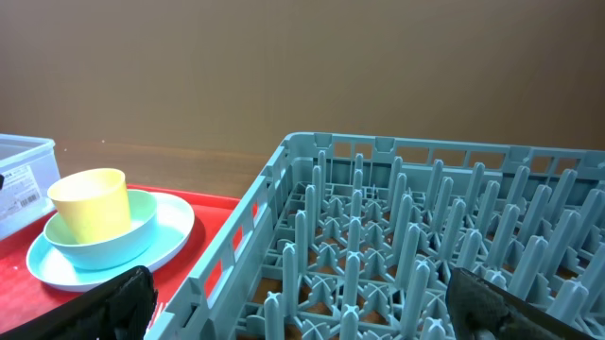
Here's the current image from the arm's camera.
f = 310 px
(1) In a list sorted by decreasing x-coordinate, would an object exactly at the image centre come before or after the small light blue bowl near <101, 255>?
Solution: before
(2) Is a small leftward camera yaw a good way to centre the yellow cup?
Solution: yes
